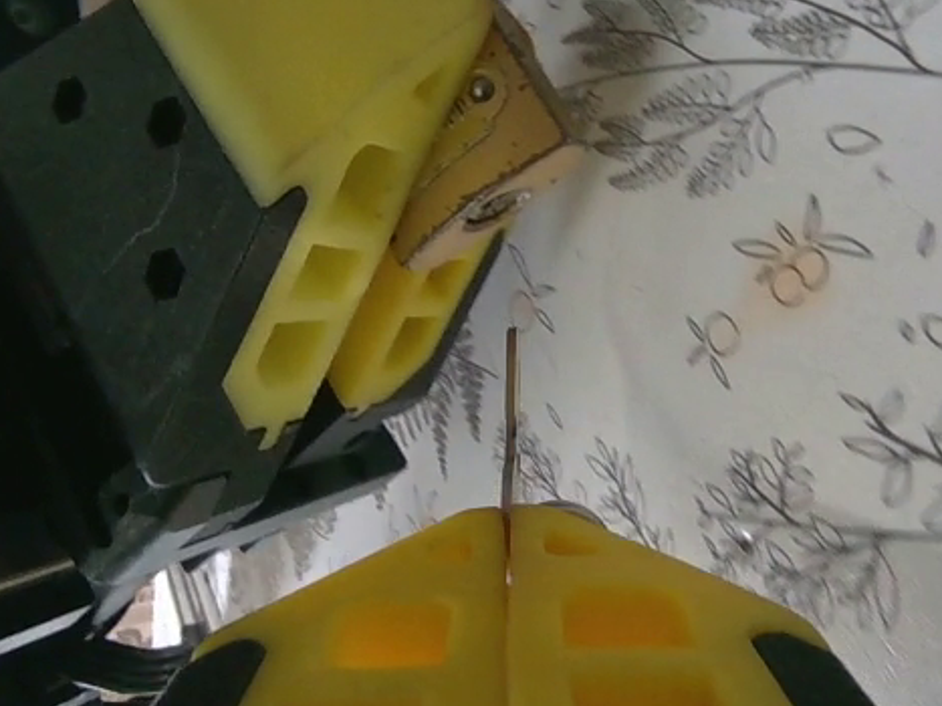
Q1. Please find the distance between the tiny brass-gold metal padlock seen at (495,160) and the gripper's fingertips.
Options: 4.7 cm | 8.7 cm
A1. 4.7 cm

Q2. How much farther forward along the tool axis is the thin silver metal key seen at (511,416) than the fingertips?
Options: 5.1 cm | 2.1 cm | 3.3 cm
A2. 5.1 cm

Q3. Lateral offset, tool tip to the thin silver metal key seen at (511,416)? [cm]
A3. right 0.2 cm

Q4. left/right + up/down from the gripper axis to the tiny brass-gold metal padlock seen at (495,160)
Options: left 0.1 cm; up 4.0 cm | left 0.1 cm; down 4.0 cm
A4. left 0.1 cm; up 4.0 cm

